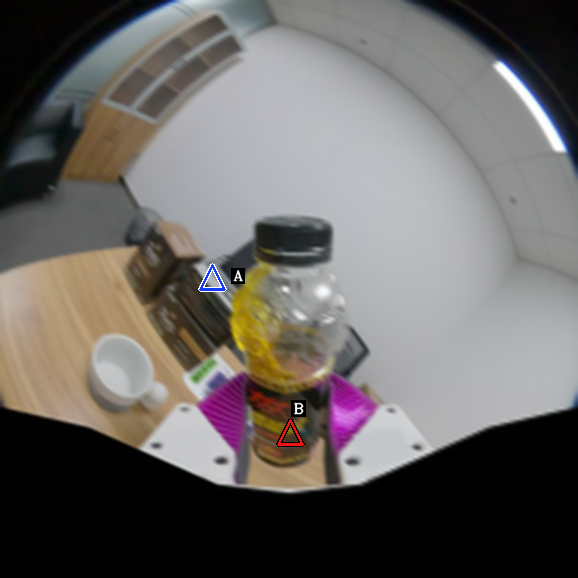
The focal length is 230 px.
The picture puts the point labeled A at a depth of 0.364 meters.
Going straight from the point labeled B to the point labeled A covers 0.305 meters.
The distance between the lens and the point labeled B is 0.105 meters.
